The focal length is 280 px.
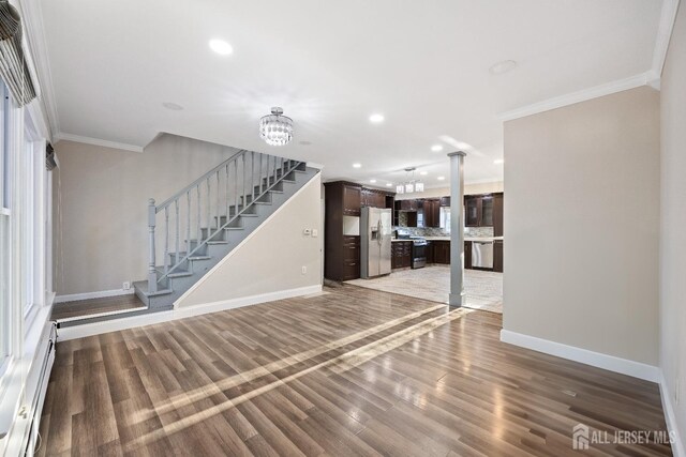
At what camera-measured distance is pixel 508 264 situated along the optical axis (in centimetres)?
305

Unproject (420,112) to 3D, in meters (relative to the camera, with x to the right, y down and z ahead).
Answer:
(0.83, -1.24, 3.05)

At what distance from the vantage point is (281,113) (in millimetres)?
3053

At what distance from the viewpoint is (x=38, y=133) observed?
2553 millimetres

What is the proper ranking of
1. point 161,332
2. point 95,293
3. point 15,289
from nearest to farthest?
point 15,289, point 161,332, point 95,293

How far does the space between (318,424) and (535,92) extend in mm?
3203

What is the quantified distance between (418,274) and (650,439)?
19.6 ft

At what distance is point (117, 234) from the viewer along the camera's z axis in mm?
4195

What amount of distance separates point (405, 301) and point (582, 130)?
3270 millimetres

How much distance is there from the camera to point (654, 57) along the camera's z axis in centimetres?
204

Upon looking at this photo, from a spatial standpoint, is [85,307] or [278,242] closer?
[85,307]

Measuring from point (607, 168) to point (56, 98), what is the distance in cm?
513

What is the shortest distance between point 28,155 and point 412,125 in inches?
150

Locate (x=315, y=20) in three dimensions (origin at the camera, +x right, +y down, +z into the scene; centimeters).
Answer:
(-17, -126, 172)

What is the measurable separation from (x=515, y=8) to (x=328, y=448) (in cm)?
265

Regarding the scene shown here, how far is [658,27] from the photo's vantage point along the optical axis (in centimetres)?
174

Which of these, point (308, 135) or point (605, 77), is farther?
point (308, 135)

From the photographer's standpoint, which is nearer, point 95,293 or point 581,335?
point 581,335

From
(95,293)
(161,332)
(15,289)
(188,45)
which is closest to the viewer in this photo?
(15,289)

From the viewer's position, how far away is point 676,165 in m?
1.63

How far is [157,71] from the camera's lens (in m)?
2.27

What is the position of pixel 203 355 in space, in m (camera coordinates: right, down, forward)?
(-1.33, 1.21, 2.69)

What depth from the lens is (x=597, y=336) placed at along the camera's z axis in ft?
8.16
